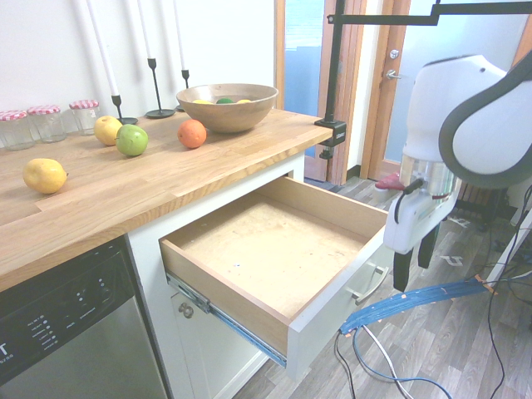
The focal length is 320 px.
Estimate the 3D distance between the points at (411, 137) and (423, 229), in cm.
13.5
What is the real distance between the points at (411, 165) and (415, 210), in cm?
7.0
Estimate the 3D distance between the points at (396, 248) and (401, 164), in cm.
12.6
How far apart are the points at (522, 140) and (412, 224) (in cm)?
16.8
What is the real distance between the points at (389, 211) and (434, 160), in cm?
9.2
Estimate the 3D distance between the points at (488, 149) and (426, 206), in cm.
15.7
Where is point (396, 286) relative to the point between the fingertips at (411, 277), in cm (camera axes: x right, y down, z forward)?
-3.8, 0.8, -3.0
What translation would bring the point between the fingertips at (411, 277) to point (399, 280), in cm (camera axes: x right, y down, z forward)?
-3.7, -0.4, -3.9
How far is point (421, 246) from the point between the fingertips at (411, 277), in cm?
5.8
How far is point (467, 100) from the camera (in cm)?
32.9
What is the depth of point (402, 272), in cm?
50.5
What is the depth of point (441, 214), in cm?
51.9
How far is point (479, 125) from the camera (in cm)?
31.5
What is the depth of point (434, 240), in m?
0.554
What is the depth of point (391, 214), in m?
0.445
